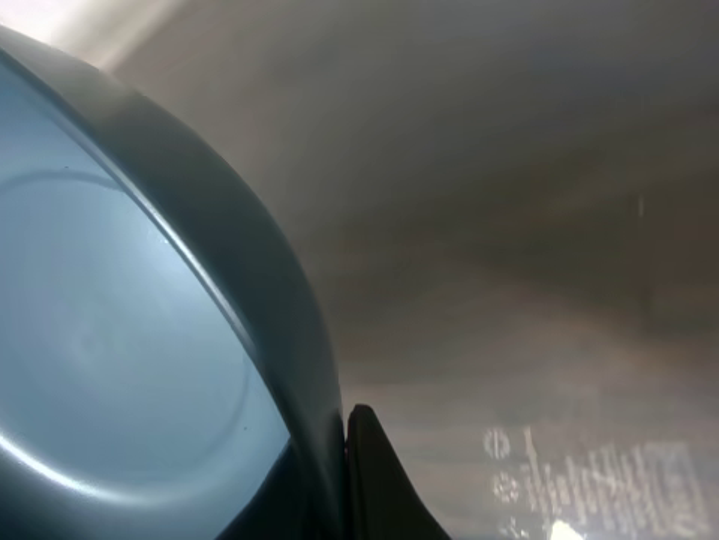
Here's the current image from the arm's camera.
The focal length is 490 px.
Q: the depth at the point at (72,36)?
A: About 321 mm.
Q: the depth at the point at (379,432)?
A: About 83 mm.
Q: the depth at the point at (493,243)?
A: About 184 mm.
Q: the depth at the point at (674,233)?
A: About 154 mm.
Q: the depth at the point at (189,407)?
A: About 133 mm.
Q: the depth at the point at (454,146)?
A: About 197 mm.
